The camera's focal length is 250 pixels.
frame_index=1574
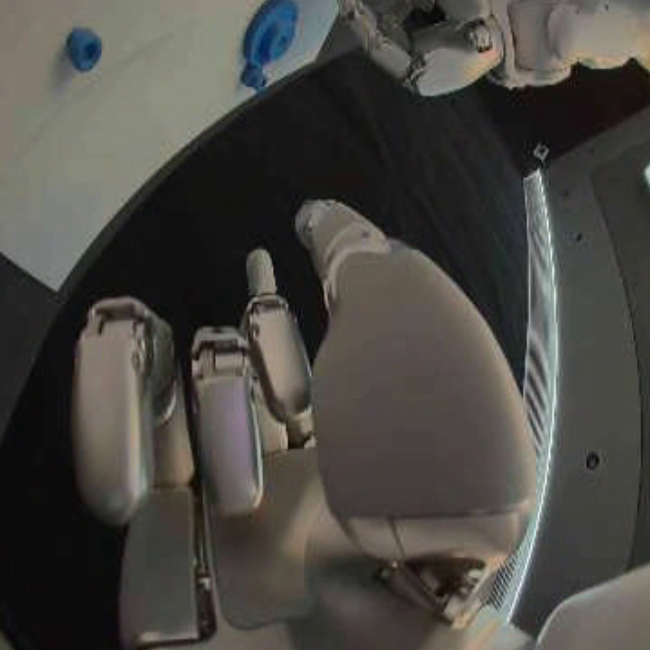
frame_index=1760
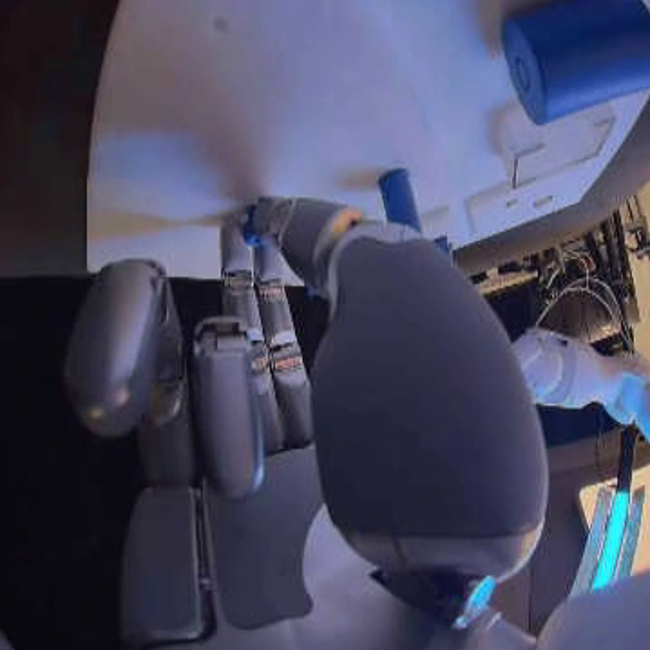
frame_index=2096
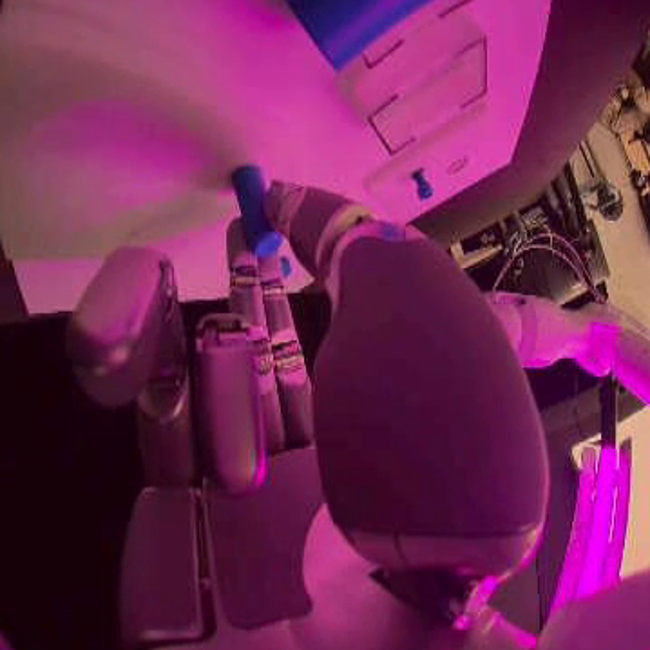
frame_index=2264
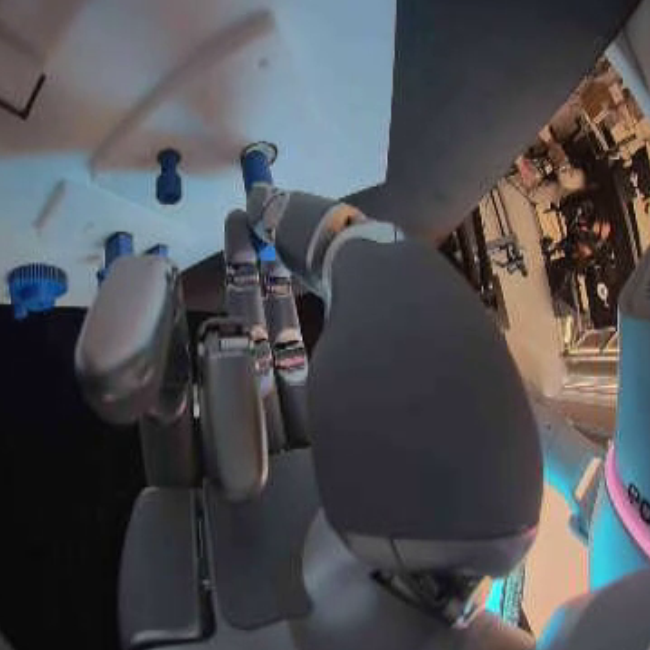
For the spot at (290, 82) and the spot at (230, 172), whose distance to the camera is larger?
the spot at (230, 172)

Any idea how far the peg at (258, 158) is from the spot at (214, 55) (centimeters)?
5.5 cm

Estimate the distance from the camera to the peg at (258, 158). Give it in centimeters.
11.8 cm

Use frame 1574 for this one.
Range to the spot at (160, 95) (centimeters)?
11.6 cm

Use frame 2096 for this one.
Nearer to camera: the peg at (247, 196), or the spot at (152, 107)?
the spot at (152, 107)

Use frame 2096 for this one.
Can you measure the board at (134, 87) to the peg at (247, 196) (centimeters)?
6.5 cm

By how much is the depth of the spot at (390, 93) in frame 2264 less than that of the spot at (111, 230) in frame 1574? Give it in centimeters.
5.1 cm

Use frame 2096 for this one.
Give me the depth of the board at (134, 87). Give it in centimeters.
5.6 cm

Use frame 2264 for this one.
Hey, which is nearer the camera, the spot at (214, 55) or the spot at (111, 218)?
the spot at (214, 55)

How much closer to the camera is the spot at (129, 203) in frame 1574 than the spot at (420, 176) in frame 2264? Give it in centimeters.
5.9 cm

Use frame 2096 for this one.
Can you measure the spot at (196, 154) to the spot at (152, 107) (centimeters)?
3.2 cm

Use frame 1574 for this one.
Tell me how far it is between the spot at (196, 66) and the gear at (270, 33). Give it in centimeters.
7.0 cm

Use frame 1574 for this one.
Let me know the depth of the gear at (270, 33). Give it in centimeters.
14.5 cm

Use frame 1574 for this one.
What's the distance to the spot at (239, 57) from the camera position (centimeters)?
15.5 cm

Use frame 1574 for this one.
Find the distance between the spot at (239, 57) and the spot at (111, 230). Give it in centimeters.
17.1 cm

